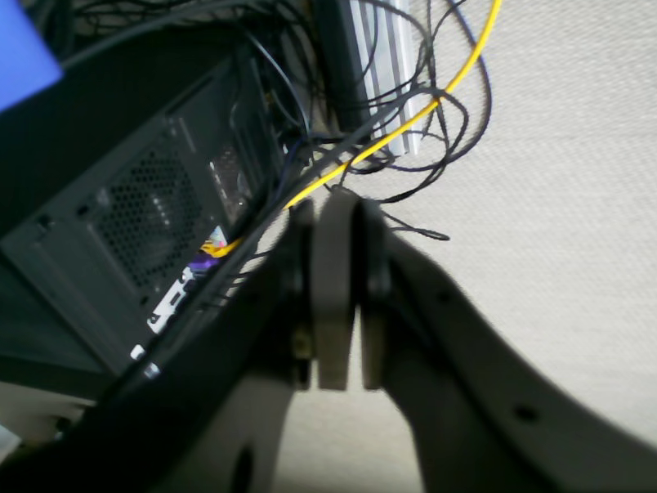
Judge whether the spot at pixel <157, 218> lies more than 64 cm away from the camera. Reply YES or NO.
NO
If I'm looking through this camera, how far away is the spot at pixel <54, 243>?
Seen from the camera, the spot at pixel <54, 243> lies at a depth of 31.4 cm.
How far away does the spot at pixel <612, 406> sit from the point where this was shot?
The camera is separated from the spot at pixel <612, 406> by 79.6 cm.
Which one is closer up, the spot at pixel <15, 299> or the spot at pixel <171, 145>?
In the comparison between the spot at pixel <15, 299> and the spot at pixel <171, 145>, the closer to the camera is the spot at pixel <15, 299>.
